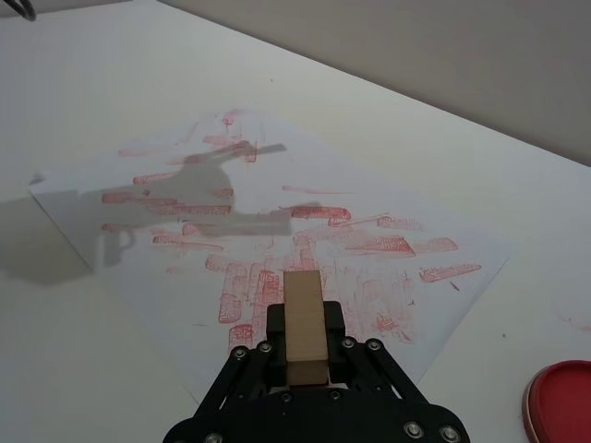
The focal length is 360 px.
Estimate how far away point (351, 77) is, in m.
0.430
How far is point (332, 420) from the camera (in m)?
0.099
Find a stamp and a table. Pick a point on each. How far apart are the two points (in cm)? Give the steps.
Stamp: at (304, 300), depth ~ 15.7 cm
Table: at (112, 75), depth ~ 41.2 cm
Offset across the image ~ 29.5 cm
Depth offset = 41.2 - 15.7 = 25.5 cm
Distance = sqrt(offset across the image**2 + depth offset**2) = sqrt(29.5**2 + 25.5**2) = 39.0 cm
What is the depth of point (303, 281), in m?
0.162
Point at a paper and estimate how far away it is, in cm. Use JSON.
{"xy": [304, 166], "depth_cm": 29.5}
